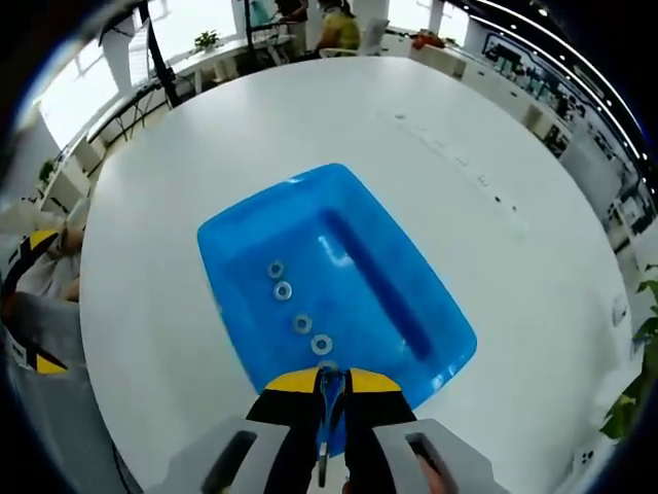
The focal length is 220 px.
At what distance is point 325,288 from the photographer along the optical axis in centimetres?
17.1

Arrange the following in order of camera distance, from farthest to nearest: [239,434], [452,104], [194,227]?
[452,104] > [194,227] > [239,434]

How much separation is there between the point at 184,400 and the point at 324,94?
496 mm

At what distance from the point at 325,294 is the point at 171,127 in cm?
49.8

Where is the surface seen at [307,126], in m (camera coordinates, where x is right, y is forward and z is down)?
(-0.034, 0.267, -0.199)

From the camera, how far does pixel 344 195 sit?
167 mm

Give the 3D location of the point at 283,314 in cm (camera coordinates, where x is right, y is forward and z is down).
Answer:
(-3.7, 16.2, 3.9)

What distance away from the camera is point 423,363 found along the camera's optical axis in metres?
0.146

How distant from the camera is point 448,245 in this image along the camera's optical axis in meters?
0.192

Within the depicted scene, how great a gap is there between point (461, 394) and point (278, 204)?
8.68 inches

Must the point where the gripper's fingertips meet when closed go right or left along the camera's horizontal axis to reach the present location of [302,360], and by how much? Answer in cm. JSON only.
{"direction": "left", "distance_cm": 2.5}

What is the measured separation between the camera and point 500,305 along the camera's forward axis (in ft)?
0.547

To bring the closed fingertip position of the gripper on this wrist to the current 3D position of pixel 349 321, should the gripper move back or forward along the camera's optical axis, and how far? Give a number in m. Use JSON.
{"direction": "forward", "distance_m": 0.035}

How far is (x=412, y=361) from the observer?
0.484ft

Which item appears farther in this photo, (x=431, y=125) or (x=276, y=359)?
(x=431, y=125)

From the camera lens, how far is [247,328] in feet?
0.511

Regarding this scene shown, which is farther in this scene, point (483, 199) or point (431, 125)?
point (431, 125)

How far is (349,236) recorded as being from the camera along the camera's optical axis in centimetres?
18.6

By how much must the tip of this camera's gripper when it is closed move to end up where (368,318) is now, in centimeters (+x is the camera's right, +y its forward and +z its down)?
(2.4, 3.6, -2.0)

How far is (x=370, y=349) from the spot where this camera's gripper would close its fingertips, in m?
0.037

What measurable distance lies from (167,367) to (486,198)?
1.327ft

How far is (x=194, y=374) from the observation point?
0.140m

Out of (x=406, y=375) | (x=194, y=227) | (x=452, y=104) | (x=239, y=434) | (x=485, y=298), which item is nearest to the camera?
(x=239, y=434)

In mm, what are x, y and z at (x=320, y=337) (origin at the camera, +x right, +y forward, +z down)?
(-8, 155, 54)

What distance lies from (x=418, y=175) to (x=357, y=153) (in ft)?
0.259

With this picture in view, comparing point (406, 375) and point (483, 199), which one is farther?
point (483, 199)

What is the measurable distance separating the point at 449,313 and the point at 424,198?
5.50 inches
